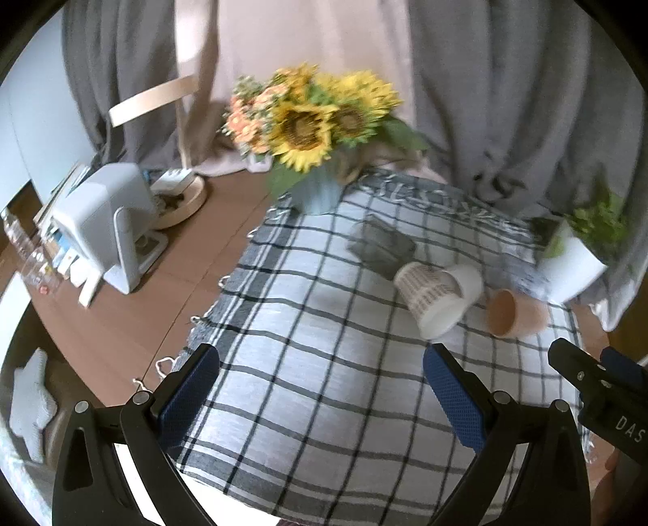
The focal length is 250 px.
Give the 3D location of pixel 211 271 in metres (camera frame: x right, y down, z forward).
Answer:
(-0.179, -0.005, 0.378)

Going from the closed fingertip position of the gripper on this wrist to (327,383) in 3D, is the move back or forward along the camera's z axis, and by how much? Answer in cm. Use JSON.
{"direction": "forward", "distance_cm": 14.4}

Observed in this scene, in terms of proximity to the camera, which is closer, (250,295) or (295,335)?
(295,335)

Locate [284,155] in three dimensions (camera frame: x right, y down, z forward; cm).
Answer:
(-4.8, -15.8, 30.0)

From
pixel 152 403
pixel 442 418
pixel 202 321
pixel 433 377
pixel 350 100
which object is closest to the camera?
pixel 152 403

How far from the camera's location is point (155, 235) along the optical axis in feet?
1.37

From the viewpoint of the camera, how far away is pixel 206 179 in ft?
1.85

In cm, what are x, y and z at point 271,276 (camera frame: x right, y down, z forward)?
(-7.4, 0.2, 36.9)

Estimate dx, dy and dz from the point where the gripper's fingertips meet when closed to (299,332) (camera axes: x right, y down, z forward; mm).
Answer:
(-27, 40, 185)

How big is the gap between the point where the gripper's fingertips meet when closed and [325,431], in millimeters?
177

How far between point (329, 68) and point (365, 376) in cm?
52.7

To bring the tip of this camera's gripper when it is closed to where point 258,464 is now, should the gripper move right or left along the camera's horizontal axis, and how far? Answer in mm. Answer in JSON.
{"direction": "left", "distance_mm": 68}

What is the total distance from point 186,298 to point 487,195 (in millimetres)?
635

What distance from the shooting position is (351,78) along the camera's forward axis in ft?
0.96

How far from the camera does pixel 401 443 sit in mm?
227

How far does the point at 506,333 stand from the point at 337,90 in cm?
41.2

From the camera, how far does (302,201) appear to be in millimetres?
446

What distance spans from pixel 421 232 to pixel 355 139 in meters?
0.25

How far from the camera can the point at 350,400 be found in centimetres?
26.2

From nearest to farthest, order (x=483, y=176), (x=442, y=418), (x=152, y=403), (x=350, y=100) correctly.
1. (x=152, y=403)
2. (x=442, y=418)
3. (x=350, y=100)
4. (x=483, y=176)

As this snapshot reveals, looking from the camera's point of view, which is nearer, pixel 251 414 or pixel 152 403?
pixel 152 403

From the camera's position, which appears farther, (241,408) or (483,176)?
(483,176)

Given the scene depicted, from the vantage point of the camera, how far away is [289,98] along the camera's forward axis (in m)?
0.25

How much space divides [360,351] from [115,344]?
37.3 cm

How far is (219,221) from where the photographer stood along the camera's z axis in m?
0.46

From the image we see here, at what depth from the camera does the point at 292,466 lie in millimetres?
210

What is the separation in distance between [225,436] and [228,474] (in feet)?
0.16
